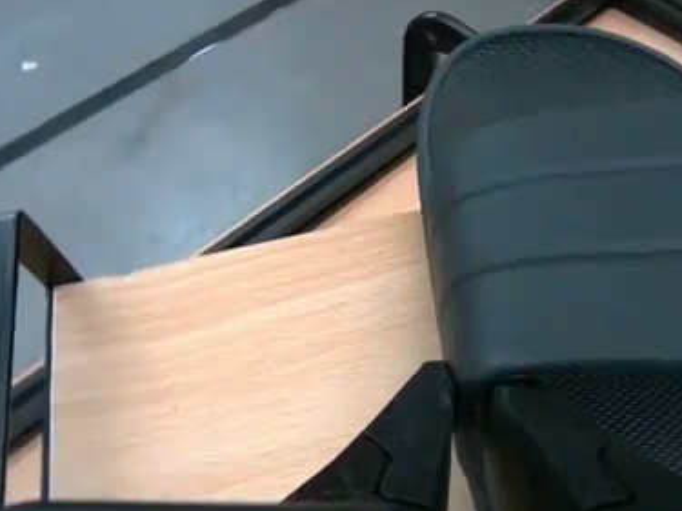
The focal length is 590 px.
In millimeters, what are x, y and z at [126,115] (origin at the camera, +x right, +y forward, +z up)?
(-560, 1630, 367)

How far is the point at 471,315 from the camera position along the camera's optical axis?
10.5 cm

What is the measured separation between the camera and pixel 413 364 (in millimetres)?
155

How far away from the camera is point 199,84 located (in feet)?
5.54

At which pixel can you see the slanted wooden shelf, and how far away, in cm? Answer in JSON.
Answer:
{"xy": [230, 371], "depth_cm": 15.8}

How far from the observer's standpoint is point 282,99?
1.64 m

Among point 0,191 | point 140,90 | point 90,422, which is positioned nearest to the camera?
point 90,422

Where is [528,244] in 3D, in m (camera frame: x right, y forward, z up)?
(0.037, 0.112, 0.002)

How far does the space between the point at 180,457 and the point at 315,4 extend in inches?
75.19

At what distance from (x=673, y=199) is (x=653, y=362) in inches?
1.50

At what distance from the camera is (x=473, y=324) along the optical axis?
0.10 meters

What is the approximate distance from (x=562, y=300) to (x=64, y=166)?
162.3 cm

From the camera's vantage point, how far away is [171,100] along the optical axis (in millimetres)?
1654

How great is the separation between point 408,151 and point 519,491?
1.075 ft

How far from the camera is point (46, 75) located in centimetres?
173.0

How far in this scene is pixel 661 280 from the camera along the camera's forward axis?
0.338ft

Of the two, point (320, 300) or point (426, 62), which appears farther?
point (426, 62)

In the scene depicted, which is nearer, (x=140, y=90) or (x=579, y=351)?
(x=579, y=351)

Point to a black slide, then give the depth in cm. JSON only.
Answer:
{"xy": [666, 226], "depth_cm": 11.0}
